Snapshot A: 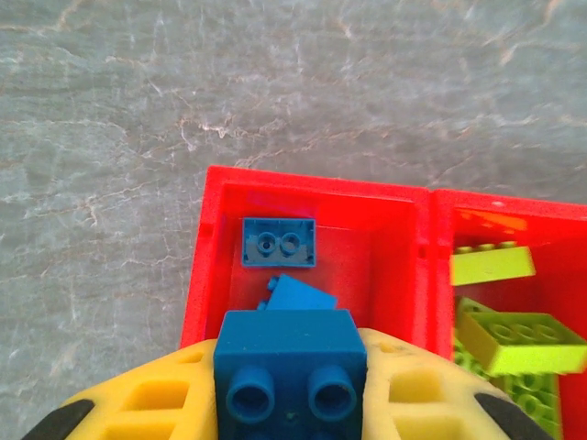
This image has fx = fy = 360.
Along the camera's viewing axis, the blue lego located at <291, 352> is 2.8 in out.
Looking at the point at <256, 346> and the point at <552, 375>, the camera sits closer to the point at <256, 346>.
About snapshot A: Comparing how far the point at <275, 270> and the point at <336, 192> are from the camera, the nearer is the point at <336, 192>.
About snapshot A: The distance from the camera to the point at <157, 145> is 10.6 in.
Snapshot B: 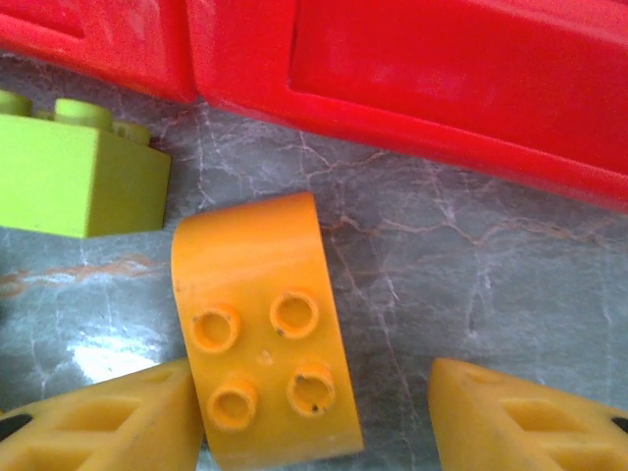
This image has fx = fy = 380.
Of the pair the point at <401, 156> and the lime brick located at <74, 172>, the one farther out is the point at <401, 156>.
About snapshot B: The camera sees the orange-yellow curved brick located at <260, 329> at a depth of 2.9 in.
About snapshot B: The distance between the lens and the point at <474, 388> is 2.9 in.
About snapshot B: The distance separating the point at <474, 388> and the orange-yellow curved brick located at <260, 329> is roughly 1.7 in.
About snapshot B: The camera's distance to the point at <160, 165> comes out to 3.5 in.
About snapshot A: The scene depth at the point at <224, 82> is 11.2 in.
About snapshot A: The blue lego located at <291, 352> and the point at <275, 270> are 7.2 in apart.
